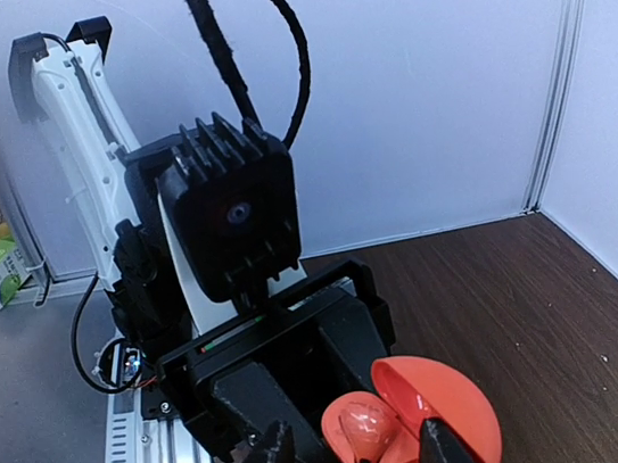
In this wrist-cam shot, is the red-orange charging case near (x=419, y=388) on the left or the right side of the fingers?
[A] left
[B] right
[B]
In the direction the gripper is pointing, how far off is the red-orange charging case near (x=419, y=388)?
0.6 centimetres
